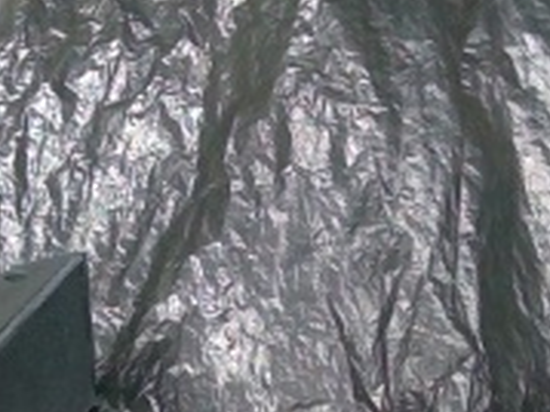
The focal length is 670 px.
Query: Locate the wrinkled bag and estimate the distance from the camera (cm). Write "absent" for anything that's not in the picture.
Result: (385, 222), 11.8 centimeters
